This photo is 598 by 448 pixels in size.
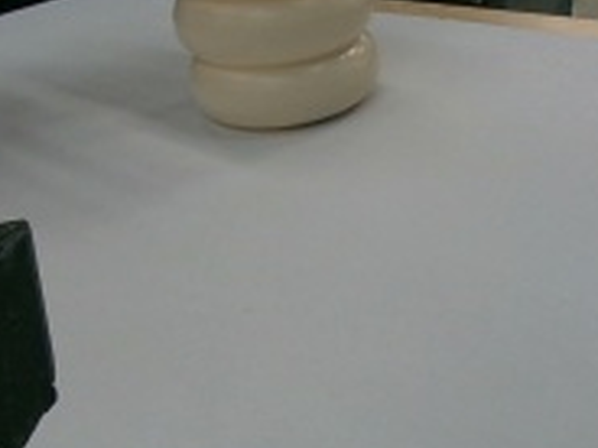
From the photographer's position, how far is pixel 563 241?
9.58 inches

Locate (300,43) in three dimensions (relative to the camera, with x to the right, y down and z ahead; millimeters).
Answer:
(2, -85, 339)

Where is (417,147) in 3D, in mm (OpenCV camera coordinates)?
(55, -35, 325)

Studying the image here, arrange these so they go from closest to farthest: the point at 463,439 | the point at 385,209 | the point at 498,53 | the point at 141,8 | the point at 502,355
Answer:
1. the point at 463,439
2. the point at 502,355
3. the point at 385,209
4. the point at 498,53
5. the point at 141,8

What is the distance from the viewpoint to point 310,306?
0.23 meters

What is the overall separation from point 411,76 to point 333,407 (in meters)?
0.26

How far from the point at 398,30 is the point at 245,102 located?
188 millimetres

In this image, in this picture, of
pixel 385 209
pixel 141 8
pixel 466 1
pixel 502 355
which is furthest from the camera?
pixel 466 1

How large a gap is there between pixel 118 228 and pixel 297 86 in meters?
0.11

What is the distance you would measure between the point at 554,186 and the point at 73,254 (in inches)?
7.62

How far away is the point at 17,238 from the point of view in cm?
8.3

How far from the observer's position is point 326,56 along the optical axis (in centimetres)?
34.9

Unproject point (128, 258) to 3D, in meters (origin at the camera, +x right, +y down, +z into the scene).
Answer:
(-0.065, 0.013, 0.277)

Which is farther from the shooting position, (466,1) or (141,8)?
(466,1)

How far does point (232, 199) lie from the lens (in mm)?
306

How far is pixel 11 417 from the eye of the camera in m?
0.08

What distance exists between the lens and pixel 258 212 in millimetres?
293

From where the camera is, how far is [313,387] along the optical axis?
19.9 centimetres

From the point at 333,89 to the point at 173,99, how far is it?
0.12 metres

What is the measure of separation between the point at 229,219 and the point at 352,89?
0.11 m

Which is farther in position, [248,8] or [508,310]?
[248,8]

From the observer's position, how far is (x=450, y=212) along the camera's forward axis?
27.2 cm

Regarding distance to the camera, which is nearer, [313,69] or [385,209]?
[385,209]
